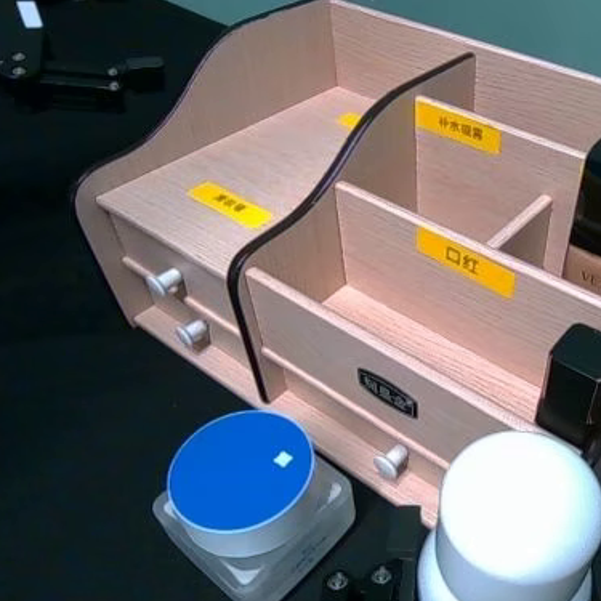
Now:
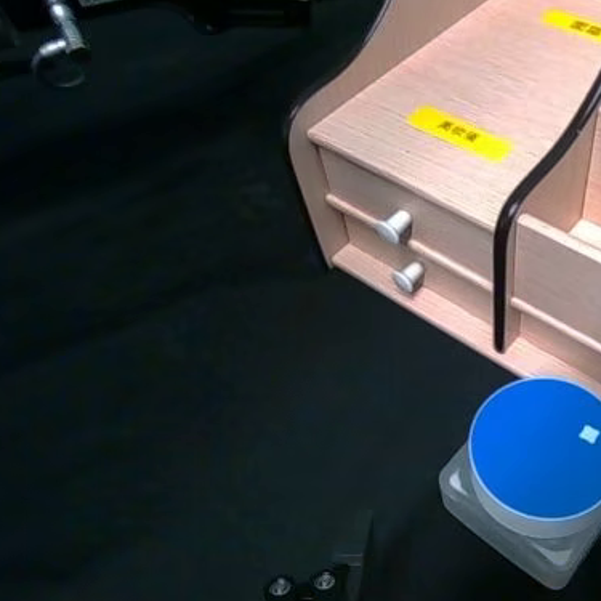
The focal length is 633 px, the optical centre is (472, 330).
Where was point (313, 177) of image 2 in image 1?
[106, 240]
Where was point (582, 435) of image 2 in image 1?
[276, 459]
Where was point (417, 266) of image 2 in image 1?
[199, 324]
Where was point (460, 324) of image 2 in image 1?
[237, 378]
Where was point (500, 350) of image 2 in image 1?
[266, 400]
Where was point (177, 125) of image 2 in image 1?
[26, 200]
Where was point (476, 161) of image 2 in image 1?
[236, 226]
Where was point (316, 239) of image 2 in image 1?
[115, 298]
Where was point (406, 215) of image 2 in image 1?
[176, 273]
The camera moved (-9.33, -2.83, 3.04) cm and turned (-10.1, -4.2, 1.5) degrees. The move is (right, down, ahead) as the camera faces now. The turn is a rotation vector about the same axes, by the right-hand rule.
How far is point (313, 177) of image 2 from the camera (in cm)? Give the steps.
In image 1: (106, 240)
Lens distortion: small
Without the rotation = (106, 240) rotated by (10.1, 4.2, -1.5) degrees = (149, 137)
Parallax in x = 149 - 313 = -164 px
Pixels from centre = 149 - 472 = -323 px
Depth = (focal length * move right - pixels from centre * move ahead) / parallax = (633 * (-9.33) - (-323) * 3.04) / (-164) = (-5905.89 - (-981.92)) / (-164) = -4923.97 / (-164) = 30.0 cm
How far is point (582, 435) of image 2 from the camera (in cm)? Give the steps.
In image 1: (276, 459)
Lens distortion: small
Without the rotation = (276, 459) rotated by (10.1, 4.2, -1.5) degrees = (331, 349)
Parallax in x = 331 - 582 = -251 px
Pixels from centre = 331 - 472 = -141 px
Depth = (focal length * move right - pixels from centre * move ahead) / parallax = (633 * (-9.33) - (-141) * 3.04) / (-251) = (-5905.89 - (-428.64)) / (-251) = -5477.25 / (-251) = 21.8 cm
